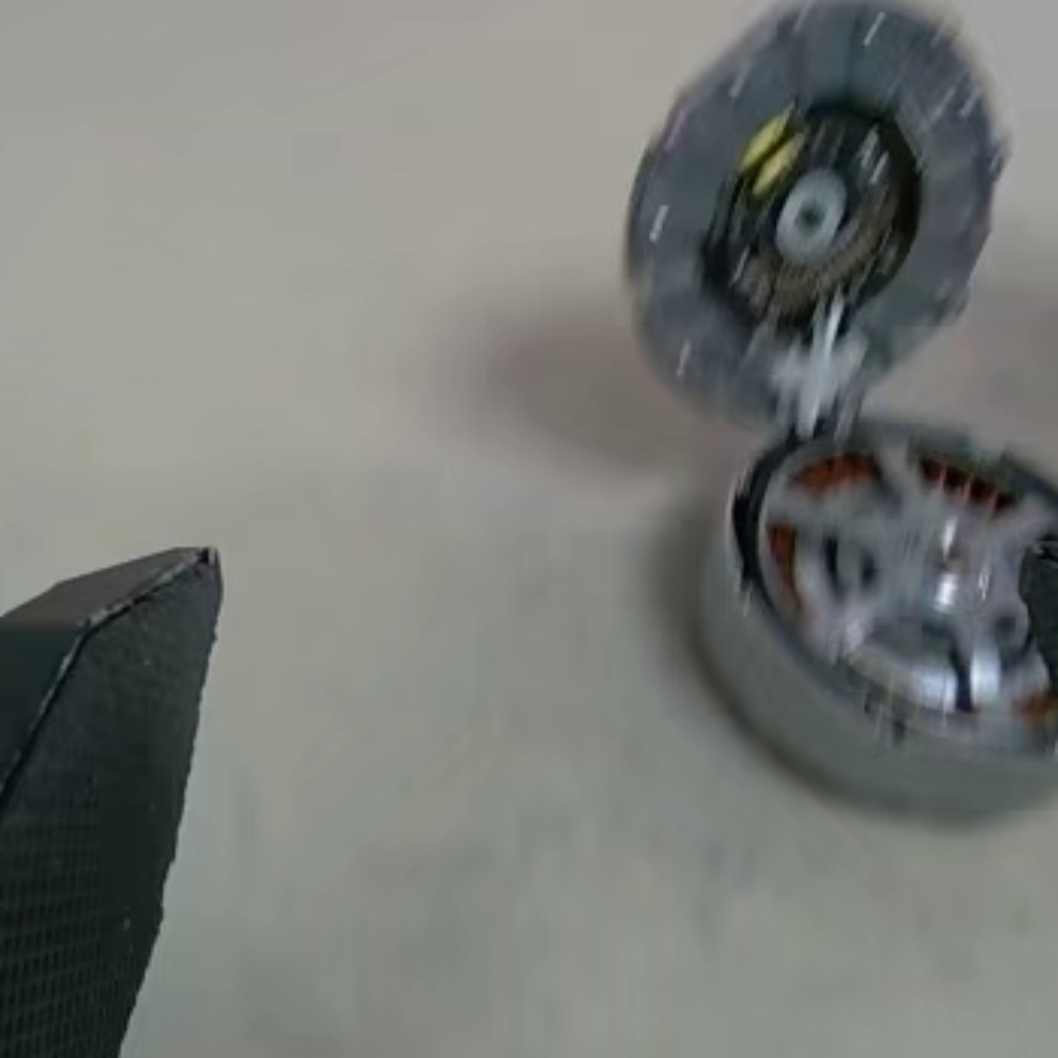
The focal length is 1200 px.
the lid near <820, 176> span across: 9 centimetres
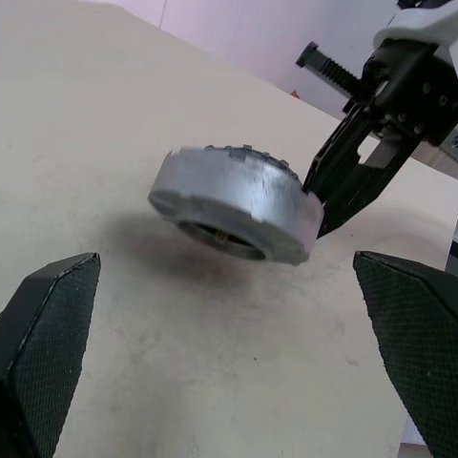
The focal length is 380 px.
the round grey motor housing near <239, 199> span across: 9 centimetres
